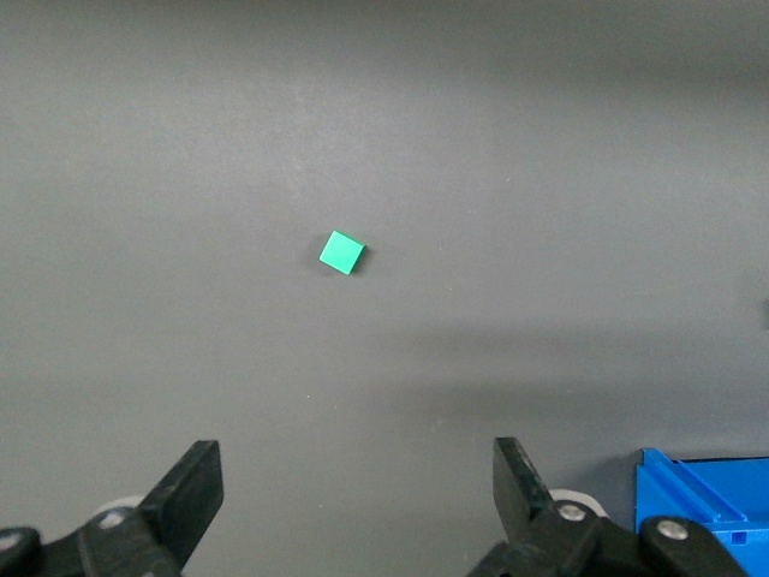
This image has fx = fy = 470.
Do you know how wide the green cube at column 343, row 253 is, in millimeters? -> 39 millimeters
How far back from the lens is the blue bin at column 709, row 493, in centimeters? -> Maybe 47.1 centimeters.
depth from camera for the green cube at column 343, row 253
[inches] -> Somewhere near 19.8 inches.
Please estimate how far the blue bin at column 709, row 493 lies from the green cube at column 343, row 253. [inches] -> 17.8 inches
